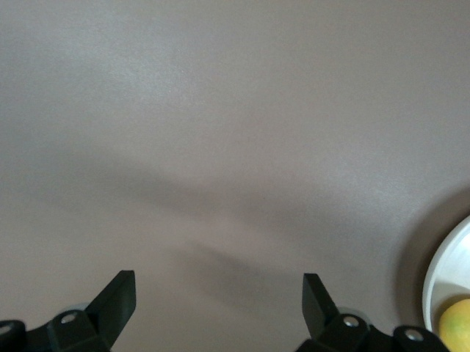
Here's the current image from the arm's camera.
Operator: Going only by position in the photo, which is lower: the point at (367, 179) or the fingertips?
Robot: the fingertips
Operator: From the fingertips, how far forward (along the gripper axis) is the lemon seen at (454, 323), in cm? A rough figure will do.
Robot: 7
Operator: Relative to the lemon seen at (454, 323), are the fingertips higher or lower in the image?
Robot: higher
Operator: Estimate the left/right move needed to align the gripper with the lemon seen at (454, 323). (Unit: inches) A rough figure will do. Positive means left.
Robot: -8
